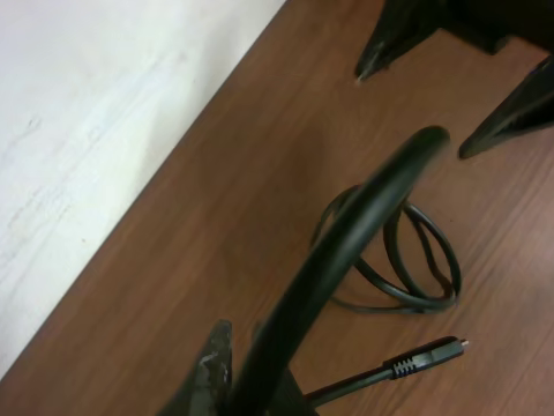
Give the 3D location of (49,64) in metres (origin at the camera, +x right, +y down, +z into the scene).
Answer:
(-0.211, -0.133, 0.329)

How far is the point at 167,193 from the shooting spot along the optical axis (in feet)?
1.703

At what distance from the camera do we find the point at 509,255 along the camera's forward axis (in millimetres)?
416

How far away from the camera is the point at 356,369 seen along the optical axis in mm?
406

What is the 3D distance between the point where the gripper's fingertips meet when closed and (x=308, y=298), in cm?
4.0

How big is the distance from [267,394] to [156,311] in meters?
0.446

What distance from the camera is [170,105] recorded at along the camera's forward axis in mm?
492

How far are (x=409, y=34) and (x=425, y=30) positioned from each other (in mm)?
15

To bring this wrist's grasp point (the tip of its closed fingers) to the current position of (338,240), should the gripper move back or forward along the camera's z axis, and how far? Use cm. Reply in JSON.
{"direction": "back", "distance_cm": 3.2}

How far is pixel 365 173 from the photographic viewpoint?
476mm

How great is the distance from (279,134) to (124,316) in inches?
12.51

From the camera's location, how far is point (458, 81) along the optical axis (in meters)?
0.492

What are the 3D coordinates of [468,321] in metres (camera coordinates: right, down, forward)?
(0.197, 0.118, 0.402)

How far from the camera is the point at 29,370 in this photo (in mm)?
472

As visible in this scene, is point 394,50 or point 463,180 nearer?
point 394,50

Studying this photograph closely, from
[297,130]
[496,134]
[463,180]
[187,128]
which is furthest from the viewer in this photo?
[187,128]

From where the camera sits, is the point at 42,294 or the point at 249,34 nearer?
the point at 42,294

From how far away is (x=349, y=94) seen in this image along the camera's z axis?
0.516m

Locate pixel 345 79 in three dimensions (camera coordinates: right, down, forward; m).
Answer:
(0.093, -0.177, 0.525)

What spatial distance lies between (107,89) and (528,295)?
0.493 metres

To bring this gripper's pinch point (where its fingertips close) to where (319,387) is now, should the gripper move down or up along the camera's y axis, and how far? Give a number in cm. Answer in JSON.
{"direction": "down", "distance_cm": 16.0}

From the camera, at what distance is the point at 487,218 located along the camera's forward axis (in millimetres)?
432

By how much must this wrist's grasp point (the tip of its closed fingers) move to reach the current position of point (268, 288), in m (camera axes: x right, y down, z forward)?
(-0.003, 0.062, 0.356)

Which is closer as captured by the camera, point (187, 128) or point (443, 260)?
point (443, 260)

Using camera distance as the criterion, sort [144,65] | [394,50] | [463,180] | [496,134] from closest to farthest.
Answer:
1. [496,134]
2. [394,50]
3. [144,65]
4. [463,180]

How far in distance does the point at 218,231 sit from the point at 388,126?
256 mm

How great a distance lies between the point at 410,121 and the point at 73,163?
1.347 ft
